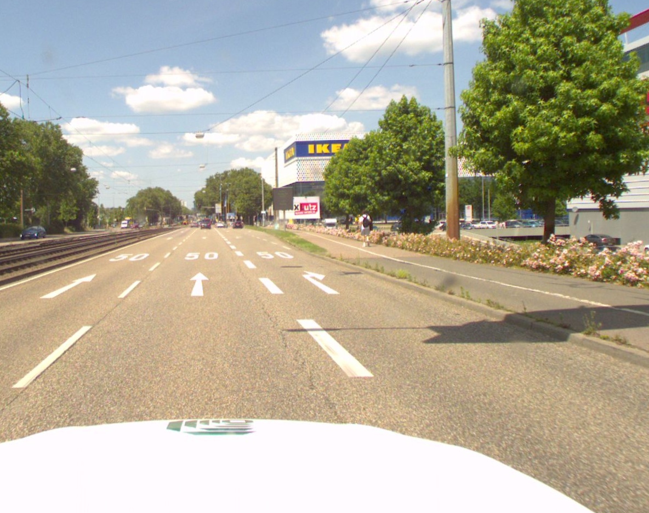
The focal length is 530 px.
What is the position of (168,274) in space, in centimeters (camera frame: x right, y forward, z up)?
(-478, 1559, -55)

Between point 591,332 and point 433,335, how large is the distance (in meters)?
1.75

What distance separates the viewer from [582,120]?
13824 mm

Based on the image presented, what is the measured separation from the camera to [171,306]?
9.76 meters

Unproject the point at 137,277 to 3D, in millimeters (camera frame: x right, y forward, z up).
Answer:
(-5422, 14625, -612)

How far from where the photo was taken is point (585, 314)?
8730 mm

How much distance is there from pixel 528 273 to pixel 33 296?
11.5m

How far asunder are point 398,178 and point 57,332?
22.0 metres

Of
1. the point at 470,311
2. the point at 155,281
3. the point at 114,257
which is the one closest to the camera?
the point at 470,311

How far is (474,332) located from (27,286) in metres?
10.6

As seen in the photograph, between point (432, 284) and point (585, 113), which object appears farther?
point (585, 113)

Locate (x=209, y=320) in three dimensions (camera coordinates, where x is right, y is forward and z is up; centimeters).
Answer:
(-188, 837, -101)

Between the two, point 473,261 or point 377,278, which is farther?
point 473,261

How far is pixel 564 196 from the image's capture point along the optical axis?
602 inches

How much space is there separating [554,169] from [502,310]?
282 inches

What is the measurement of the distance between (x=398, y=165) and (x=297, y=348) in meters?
21.3

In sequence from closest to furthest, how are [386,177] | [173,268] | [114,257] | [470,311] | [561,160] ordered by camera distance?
[470,311]
[561,160]
[173,268]
[114,257]
[386,177]

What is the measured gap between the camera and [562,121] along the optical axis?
551 inches

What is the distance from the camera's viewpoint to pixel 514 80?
14.8 m

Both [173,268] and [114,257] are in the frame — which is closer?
[173,268]

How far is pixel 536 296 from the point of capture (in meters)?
10.4

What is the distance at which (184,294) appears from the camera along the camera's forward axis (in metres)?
11.3

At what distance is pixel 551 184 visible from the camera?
16.1 metres
